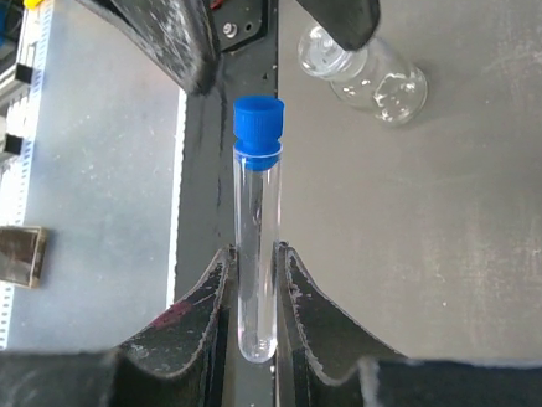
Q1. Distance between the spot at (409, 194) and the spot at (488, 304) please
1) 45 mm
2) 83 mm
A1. 2)

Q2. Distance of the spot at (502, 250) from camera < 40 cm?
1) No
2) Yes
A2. 2)

